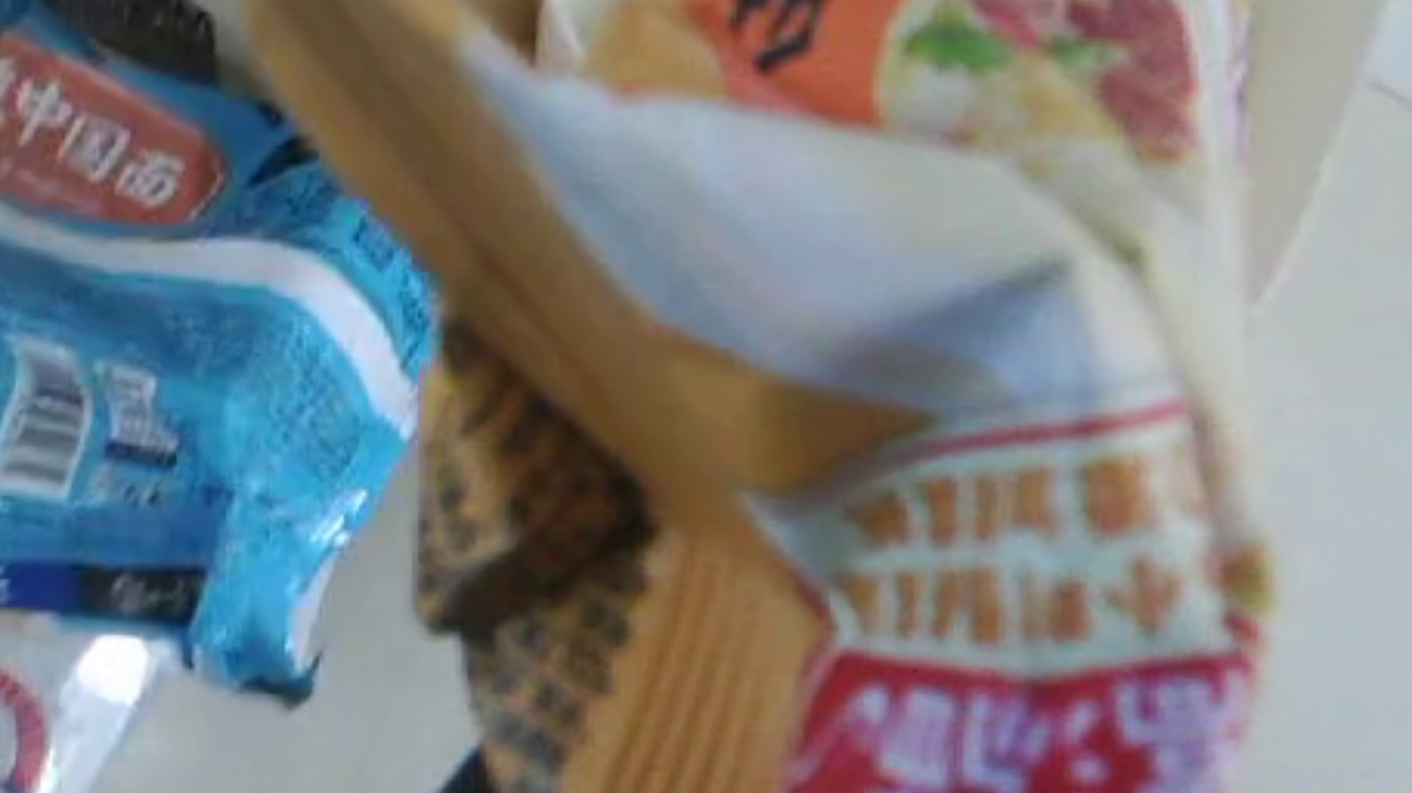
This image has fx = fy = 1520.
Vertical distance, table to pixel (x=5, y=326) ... 4.0 in.
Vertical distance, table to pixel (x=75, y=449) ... 3.8 in.
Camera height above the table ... 16.1 in.
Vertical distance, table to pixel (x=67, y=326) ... 4.3 in.
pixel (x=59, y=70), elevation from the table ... 3.1 in.
